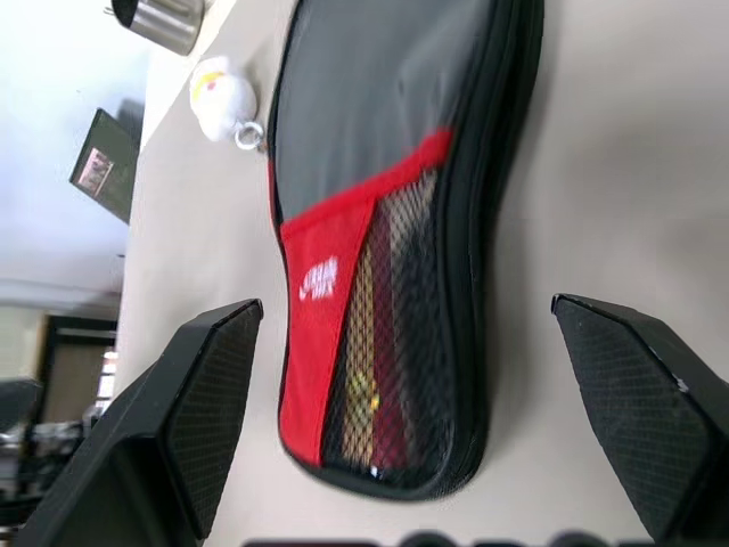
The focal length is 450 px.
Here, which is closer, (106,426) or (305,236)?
(106,426)

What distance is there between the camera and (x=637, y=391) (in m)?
0.07

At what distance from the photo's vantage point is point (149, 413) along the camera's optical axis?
61mm

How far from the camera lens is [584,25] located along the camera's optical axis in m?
0.15

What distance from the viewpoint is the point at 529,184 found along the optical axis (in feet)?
0.51

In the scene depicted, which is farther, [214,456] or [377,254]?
[377,254]

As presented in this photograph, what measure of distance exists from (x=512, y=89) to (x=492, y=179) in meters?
0.03

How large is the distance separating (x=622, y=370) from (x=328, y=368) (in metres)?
0.13

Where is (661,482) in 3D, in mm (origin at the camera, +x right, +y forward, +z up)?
(46, 68, -32)

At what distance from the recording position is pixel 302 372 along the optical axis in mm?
208

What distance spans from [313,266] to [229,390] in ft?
0.43

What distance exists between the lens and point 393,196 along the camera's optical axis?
0.17 metres

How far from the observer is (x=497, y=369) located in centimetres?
14.7

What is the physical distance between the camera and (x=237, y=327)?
8.8 cm

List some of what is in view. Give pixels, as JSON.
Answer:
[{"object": "table tennis paddle", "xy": [382, 343]}]

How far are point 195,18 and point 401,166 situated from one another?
542 mm

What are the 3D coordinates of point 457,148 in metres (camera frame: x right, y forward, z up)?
(0.033, 0.150, 0.042)

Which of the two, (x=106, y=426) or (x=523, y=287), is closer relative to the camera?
(x=106, y=426)
